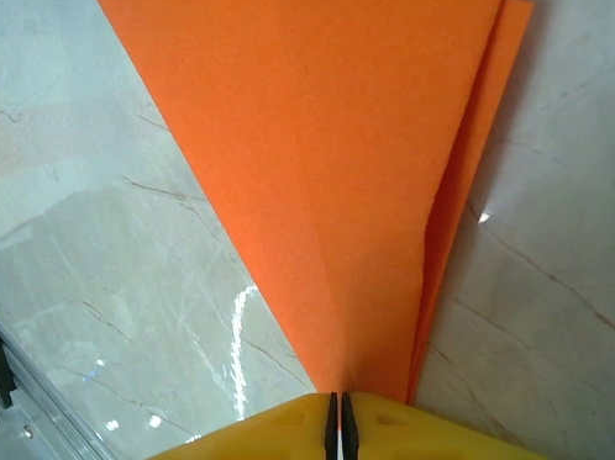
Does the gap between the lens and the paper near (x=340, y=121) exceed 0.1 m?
No.
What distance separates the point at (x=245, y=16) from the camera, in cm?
Estimated at 7.3 cm.
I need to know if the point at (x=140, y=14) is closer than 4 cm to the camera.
No.
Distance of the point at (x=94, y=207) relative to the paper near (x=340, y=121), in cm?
About 10.2 cm apart.
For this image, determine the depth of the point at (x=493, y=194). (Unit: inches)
Maybe 2.3 in.
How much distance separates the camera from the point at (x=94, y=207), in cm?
The camera is 14.5 cm from the point at (x=94, y=207).
